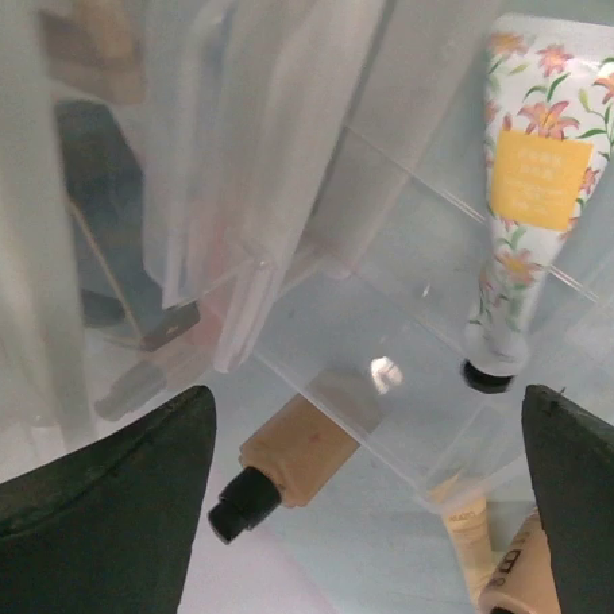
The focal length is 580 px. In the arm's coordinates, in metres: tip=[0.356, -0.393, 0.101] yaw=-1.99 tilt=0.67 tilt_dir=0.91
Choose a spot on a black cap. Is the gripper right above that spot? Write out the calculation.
Black cap: pixel (251, 495)
Spot straight below the gripper: (488, 278)
Gap right in the picture ≈ -0.071 m
Gap up in the picture ≈ -0.118 m
Picture right, in the arm's axes = (cos(yaw), sin(yaw)) = (cos(-1.99), sin(-1.99)) = (-0.407, -0.913)
Picture up, in the arm's axes = (-sin(yaw), cos(yaw)) = (0.913, -0.407)
Move = gap right · picture right + gap up · picture up = -0.071 · (-0.407, -0.913) + (-0.118) · (0.913, -0.407) = (-0.079, 0.113) m
New position = tip + move = (0.356, -0.393) + (-0.079, 0.113) = (0.277, -0.280) m
Length of the move = √((-0.079)² + 0.113²) = 0.138 m
Lined up (within 0.02 m)? 0.138 ≥ 0.02, so no
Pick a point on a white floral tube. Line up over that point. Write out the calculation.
White floral tube: pixel (568, 66)
Spot straight below the gripper: (488, 278)
Gap right in the picture ≈ 0.010 m
Gap up in the picture ≈ 0.066 m
Picture right, in the arm's axes = (cos(yaw), sin(yaw)) = (cos(-1.99), sin(-1.99)) = (-0.407, -0.913)
Picture up, in the arm's axes = (-sin(yaw), cos(yaw)) = (0.913, -0.407)
Move = gap right · picture right + gap up · picture up = 0.010 · (-0.407, -0.913) + 0.066 · (0.913, -0.407) = (0.056, -0.036) m
New position = tip + move = (0.356, -0.393) + (0.056, -0.036) = (0.412, -0.429) m
Length of the move = √(0.056² + (-0.036)²) = 0.067 m
Lined up already (within 0.02 m)? 0.067 ≥ 0.02, so no
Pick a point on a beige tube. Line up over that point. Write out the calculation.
Beige tube: pixel (517, 599)
Spot straight below the gripper: (488, 278)
Gap right in the picture ≈ 0.046 m
Gap up in the picture ≈ -0.123 m
Picture right, in the arm's axes = (cos(yaw), sin(yaw)) = (cos(-1.99), sin(-1.99)) = (-0.407, -0.913)
Picture up, in the arm's axes = (-sin(yaw), cos(yaw)) = (0.913, -0.407)
Move = gap right · picture right + gap up · picture up = 0.046 · (-0.407, -0.913) + (-0.123) · (0.913, -0.407) = (-0.131, 0.008) m
New position = tip + move = (0.356, -0.393) + (-0.131, 0.008) = (0.225, -0.385) m
Length of the move = √((-0.131)² + 0.008²) = 0.131 m
Lined up already (within 0.02 m)? 0.131 ≥ 0.02, so no
